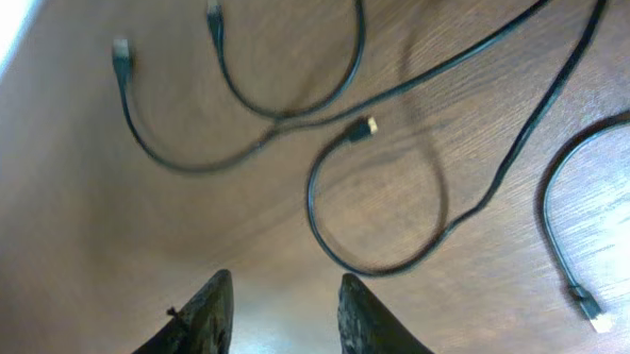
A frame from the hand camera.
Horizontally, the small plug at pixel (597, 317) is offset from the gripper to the right.
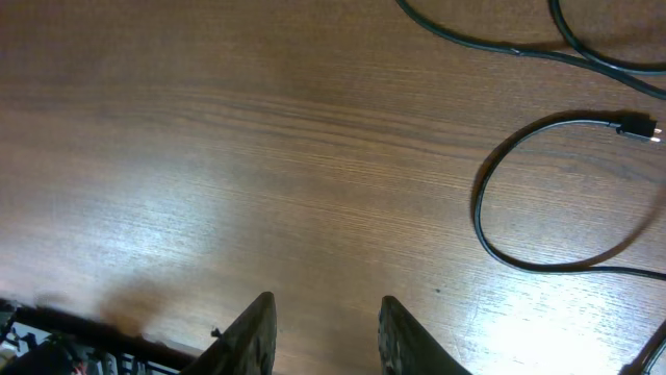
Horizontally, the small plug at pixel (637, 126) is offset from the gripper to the right.
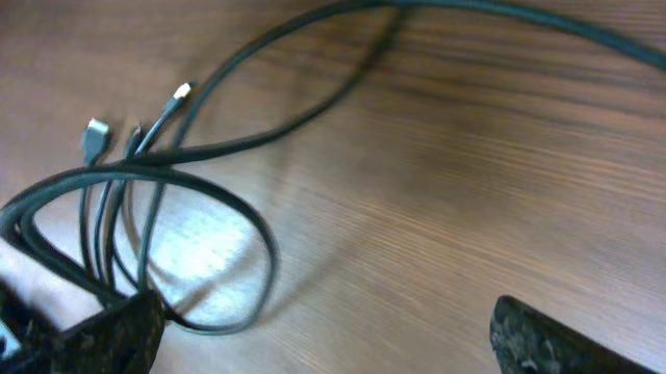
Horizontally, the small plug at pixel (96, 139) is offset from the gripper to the left.
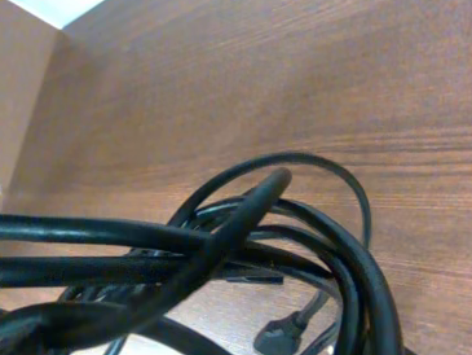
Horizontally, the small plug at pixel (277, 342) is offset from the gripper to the right.
